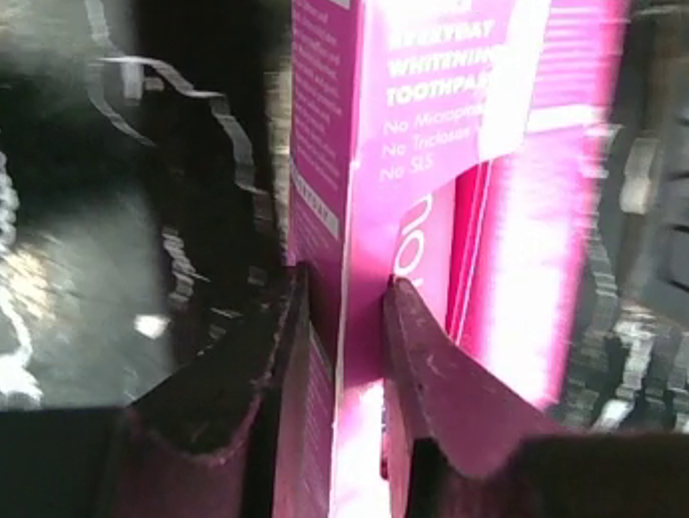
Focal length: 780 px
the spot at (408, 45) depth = 0.108 m
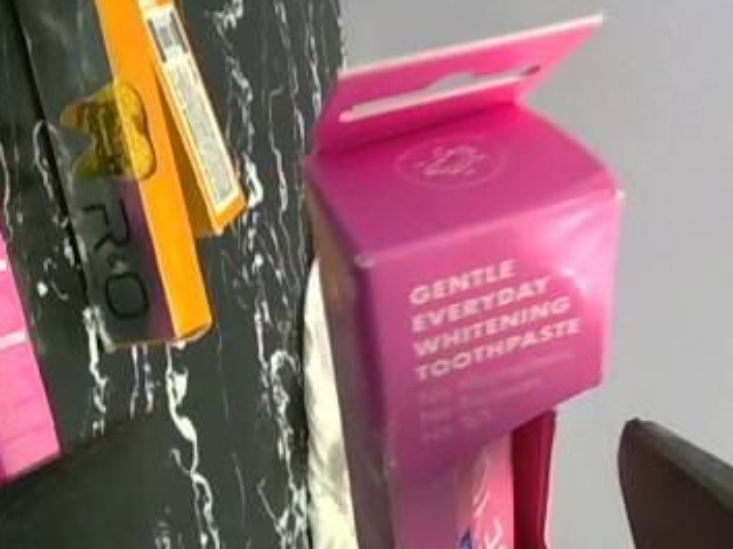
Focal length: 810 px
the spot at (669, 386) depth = 0.825 m
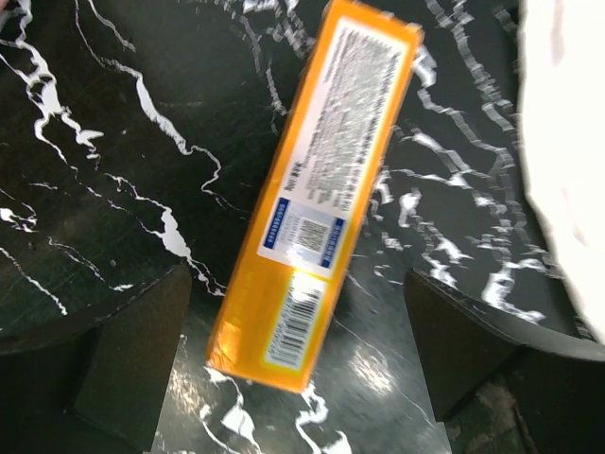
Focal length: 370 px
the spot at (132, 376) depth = 0.098 m
